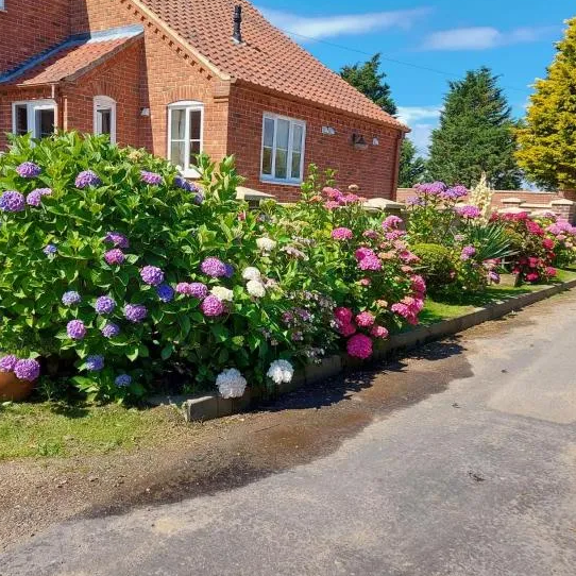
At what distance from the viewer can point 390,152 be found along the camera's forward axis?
18790mm

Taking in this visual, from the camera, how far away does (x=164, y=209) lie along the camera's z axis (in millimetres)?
4900

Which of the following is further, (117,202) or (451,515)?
(117,202)

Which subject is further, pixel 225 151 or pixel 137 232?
pixel 225 151

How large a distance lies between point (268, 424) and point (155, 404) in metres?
0.90

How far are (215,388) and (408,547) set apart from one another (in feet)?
7.27

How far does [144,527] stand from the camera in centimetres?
314

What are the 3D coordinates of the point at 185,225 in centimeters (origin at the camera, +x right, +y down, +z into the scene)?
(-86, -52, 504)

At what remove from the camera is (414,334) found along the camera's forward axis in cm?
729

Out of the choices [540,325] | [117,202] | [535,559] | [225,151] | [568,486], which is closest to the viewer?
[535,559]

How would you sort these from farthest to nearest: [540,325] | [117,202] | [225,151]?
1. [225,151]
2. [540,325]
3. [117,202]

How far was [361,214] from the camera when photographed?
23.5ft

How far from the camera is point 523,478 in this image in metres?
3.88

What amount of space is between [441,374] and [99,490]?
152 inches

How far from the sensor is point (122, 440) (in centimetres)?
413

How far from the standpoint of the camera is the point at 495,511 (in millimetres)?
3445

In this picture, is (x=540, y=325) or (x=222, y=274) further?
(x=540, y=325)

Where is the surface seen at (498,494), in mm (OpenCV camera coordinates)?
(1289, 1263, 3656)

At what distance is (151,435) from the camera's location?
167 inches

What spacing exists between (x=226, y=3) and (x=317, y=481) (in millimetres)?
16938

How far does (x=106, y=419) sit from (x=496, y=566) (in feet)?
9.30

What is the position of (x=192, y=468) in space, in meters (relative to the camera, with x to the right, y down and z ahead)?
(-0.61, 1.15, 3.85)

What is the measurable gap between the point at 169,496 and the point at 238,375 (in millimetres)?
1374
